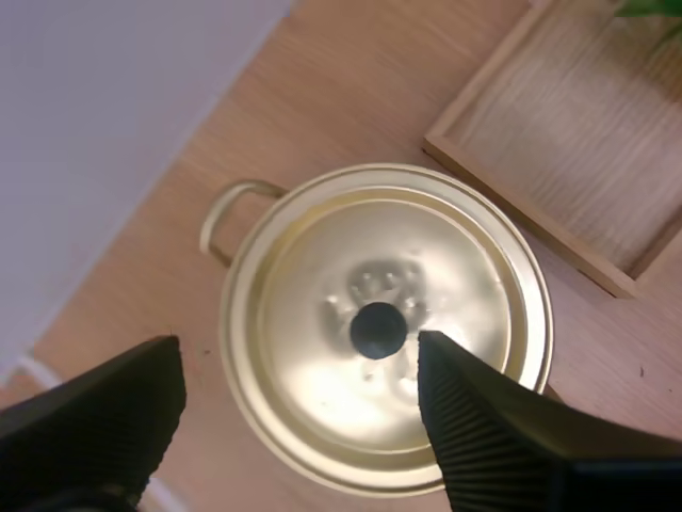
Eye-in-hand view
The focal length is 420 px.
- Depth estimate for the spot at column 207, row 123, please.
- 318 mm
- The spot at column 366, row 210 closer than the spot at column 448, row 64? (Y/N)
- Y
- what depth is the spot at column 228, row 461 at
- 300 mm
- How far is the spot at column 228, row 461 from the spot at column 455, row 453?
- 261 mm
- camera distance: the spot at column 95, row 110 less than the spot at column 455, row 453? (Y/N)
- N
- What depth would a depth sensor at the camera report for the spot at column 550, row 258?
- 275 mm
